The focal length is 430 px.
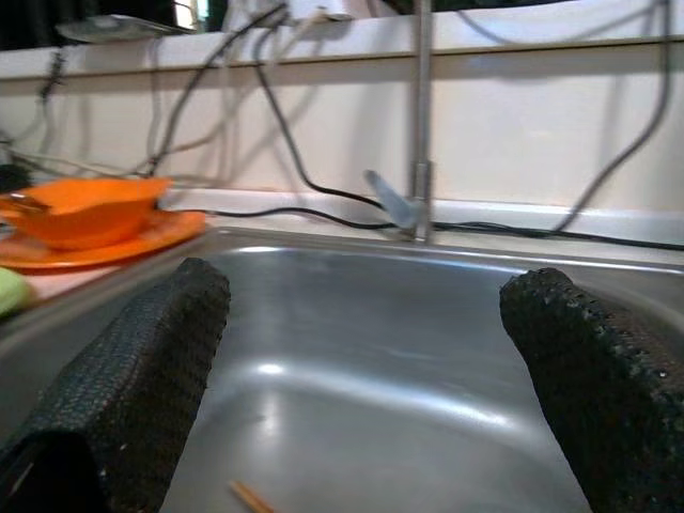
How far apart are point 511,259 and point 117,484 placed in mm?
416

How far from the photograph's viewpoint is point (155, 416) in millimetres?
65

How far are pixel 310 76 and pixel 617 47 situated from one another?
32.6 cm

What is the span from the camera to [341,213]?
553 mm

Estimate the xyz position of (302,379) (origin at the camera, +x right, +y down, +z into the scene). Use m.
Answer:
(-0.047, 0.153, 0.505)

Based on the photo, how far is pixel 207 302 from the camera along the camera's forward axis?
0.087 meters

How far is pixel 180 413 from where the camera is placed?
0.073 meters

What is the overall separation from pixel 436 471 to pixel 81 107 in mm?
717

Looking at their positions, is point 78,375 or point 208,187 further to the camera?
point 208,187

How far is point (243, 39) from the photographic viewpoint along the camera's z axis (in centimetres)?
50.5

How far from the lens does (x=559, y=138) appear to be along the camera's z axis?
45.3cm

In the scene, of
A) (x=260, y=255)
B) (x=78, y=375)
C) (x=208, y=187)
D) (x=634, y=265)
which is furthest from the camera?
(x=208, y=187)

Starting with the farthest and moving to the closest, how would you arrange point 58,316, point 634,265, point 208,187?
point 208,187, point 634,265, point 58,316

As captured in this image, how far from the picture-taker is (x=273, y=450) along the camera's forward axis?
436 millimetres

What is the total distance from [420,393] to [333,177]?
11.20 inches

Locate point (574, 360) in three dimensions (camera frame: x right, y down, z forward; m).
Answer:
(0.040, 0.019, 0.075)

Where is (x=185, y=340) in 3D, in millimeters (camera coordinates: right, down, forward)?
(-28, 16, 76)

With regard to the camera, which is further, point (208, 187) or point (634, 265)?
point (208, 187)

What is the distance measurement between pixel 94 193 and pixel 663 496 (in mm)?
623

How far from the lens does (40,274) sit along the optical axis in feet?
1.366

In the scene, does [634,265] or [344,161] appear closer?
[634,265]

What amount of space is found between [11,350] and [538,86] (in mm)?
520

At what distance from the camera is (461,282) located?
43.1 cm
